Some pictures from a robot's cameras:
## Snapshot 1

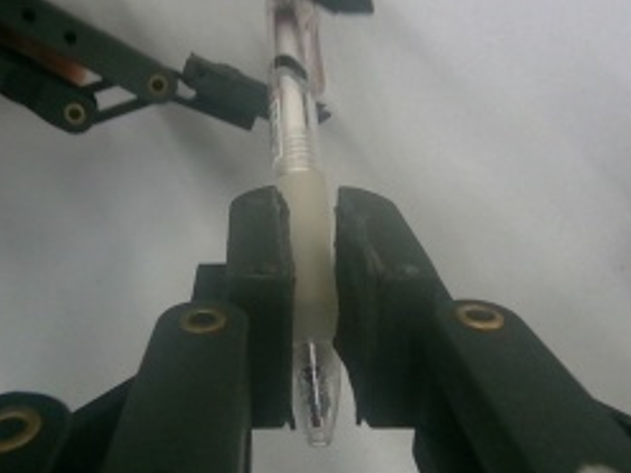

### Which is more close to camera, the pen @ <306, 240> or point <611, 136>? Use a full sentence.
Measured from the camera, the closer of the pen @ <306, 240> and point <611, 136> is the pen @ <306, 240>.

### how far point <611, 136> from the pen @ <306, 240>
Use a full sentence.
The 3D distance between point <611, 136> and the pen @ <306, 240> comes to 13.5 cm.

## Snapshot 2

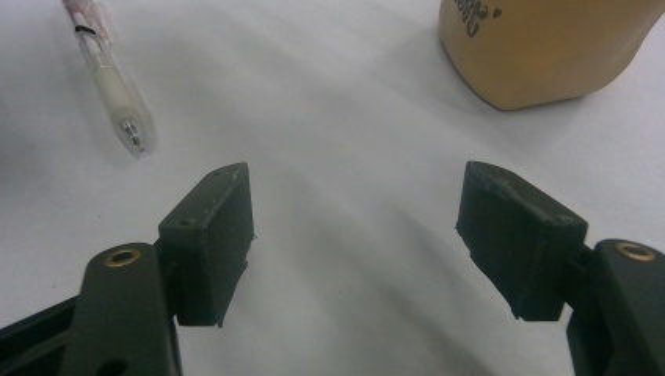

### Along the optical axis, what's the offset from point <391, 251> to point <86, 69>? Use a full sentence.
The depth of point <86, 69> minus the depth of point <391, 251> comes out to 5.8 cm.

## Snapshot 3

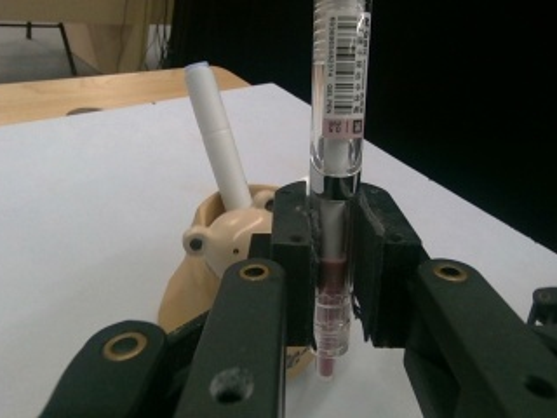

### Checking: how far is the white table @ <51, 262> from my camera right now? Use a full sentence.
The distance from the camera to the white table @ <51, 262> is 21.0 cm.

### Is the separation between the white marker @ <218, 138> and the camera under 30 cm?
yes

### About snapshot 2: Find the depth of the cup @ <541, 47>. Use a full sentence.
The cup @ <541, 47> appears at a camera distance of 11.8 cm.

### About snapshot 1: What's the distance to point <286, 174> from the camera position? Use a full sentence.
The distance between the lens and point <286, 174> is 9.8 cm.

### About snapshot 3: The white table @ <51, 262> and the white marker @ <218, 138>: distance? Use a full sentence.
The distance of the white table @ <51, 262> from the white marker @ <218, 138> is about 12.7 cm.

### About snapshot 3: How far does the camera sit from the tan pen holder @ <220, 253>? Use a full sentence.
Looking through the camera, the tan pen holder @ <220, 253> is about 12.2 cm away.

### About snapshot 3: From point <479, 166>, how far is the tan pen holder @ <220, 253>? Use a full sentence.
The distance of point <479, 166> from the tan pen holder @ <220, 253> is about 81.6 cm.

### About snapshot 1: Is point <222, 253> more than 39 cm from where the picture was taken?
no

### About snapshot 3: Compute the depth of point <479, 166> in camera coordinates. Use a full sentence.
Point <479, 166> has a depth from the camera of 79.5 cm.

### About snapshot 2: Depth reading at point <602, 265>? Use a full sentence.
From the lens, point <602, 265> is about 6.1 cm away.

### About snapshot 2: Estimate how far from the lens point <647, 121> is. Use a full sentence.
The picture puts point <647, 121> at a depth of 14.3 cm.

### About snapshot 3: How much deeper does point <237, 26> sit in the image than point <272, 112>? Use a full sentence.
The additional distance from the camera to point <237, 26>, beyond point <272, 112>, is 79.7 cm.

